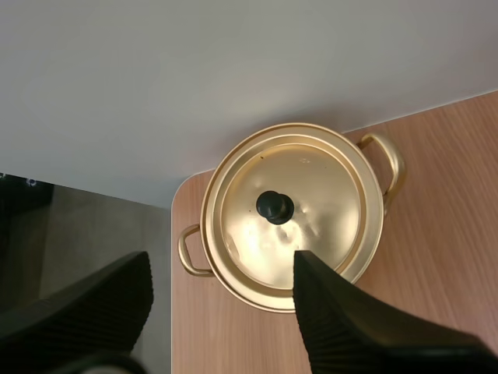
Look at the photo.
[INFO] width of the black knob in scene (inches): 1.4
